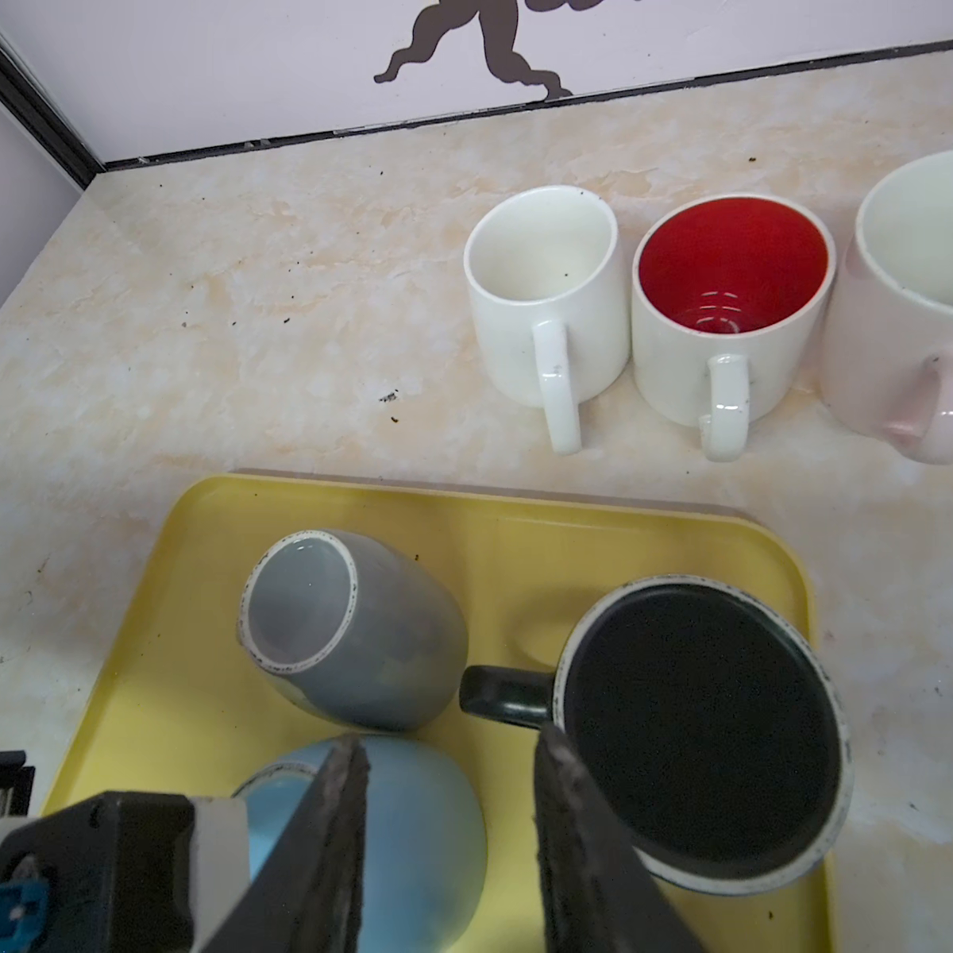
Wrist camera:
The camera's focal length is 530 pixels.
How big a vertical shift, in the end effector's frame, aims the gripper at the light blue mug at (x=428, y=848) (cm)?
Down 11.5 centimetres.
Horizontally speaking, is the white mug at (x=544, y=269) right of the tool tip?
Yes.
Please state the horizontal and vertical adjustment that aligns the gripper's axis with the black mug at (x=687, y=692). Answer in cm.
Right 7.1 centimetres, then down 4.3 centimetres.
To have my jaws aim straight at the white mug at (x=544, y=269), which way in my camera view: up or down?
Up.
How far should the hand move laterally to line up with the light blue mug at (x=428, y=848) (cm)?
Left 0.8 centimetres.
